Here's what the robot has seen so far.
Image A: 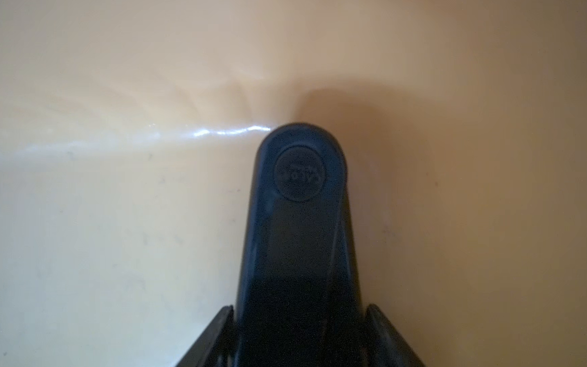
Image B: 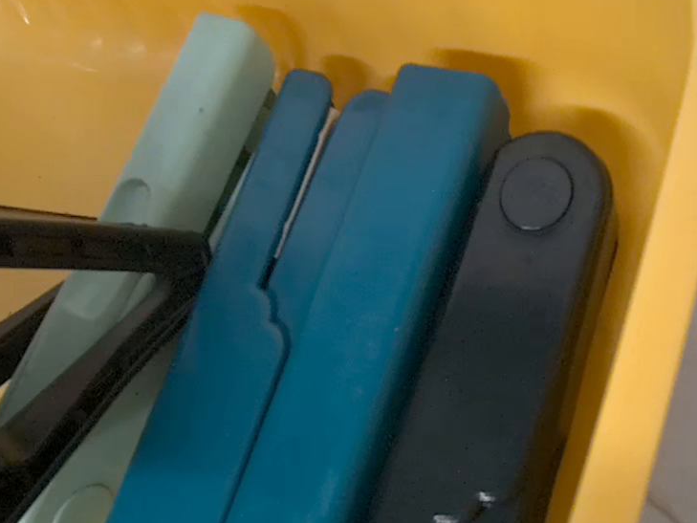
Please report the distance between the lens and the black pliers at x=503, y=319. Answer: 123 millimeters.
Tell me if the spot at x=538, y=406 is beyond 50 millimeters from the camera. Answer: Yes.
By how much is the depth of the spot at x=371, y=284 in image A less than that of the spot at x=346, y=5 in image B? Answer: 81 millimeters.
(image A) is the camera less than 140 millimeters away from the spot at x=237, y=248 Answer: Yes.
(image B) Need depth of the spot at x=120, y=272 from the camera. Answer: 149 millimeters.
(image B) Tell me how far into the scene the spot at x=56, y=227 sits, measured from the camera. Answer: 137 millimeters.
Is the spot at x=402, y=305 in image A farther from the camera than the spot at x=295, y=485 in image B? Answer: No.
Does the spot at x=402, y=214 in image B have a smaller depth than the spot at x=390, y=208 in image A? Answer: No.
